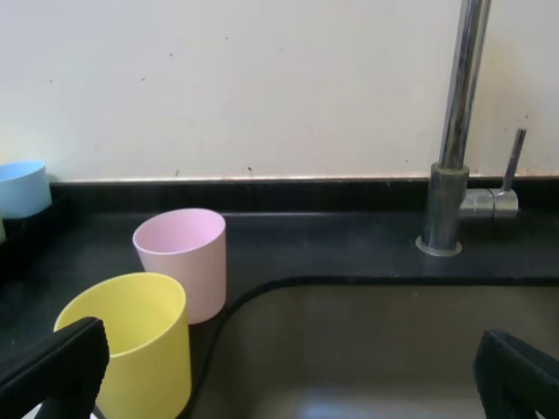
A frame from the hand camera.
**Is the surface at (178, 33) farther from the camera than the surface at (464, 103), or is it the other way around?**
The surface at (178, 33)

